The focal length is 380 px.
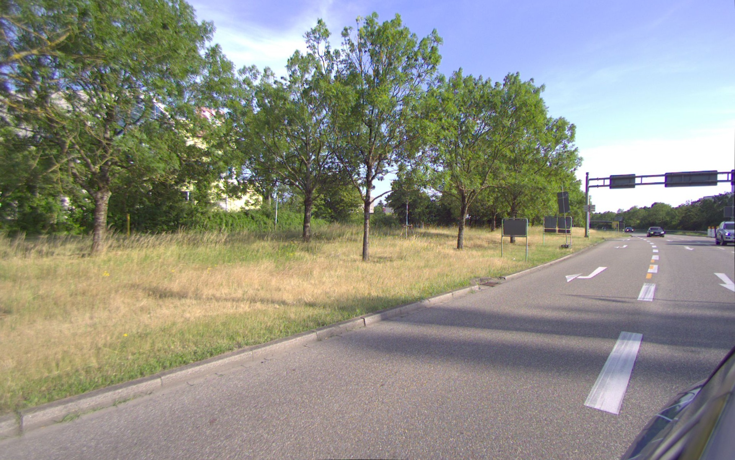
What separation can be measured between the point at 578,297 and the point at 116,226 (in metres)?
27.1

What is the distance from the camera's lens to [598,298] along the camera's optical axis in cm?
774

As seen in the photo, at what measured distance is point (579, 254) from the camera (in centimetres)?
1884

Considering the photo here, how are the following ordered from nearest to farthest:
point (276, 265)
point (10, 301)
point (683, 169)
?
point (10, 301), point (276, 265), point (683, 169)

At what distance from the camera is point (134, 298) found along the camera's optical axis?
738cm

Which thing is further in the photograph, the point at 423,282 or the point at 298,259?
the point at 298,259

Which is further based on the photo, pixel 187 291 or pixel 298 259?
pixel 298 259

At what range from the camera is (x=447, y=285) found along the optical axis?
8.77m

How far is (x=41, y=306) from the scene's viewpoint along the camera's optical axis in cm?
653

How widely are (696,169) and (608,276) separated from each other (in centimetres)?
3987

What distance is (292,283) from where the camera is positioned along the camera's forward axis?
9175 millimetres

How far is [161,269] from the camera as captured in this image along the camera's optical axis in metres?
10.0

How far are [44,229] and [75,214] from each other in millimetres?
1724

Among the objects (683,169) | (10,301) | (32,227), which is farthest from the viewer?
(683,169)

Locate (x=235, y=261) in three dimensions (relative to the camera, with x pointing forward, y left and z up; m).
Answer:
(12.14, 4.07, -1.10)

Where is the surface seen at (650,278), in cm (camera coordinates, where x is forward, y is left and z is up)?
(1037, -786, -139)

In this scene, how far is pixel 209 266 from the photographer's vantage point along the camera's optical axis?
9.79m

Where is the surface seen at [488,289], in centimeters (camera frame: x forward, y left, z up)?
(893, -295, -144)

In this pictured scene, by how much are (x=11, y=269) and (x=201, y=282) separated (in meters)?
4.62

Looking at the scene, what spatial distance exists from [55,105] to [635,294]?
11455 millimetres

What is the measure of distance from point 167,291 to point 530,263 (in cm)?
1195

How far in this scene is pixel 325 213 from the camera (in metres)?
39.6

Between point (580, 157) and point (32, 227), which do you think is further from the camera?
point (580, 157)
